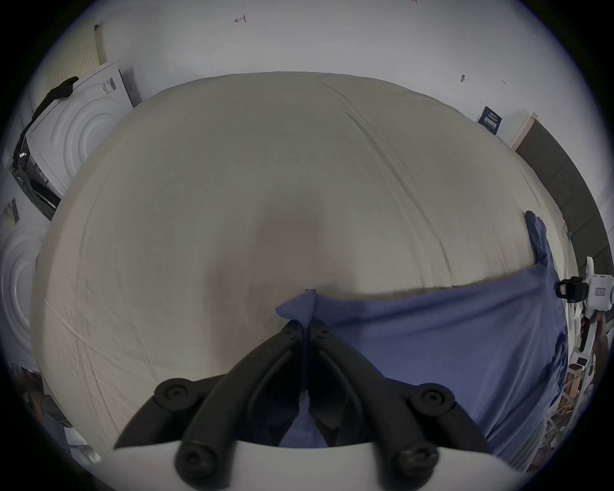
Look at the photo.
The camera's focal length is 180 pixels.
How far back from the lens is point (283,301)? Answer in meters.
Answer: 0.120 m.
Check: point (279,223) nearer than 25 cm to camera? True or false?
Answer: True.
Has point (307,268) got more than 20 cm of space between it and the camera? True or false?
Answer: False.
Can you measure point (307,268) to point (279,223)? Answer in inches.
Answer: 1.7 in.
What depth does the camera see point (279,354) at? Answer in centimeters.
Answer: 7.3 cm.
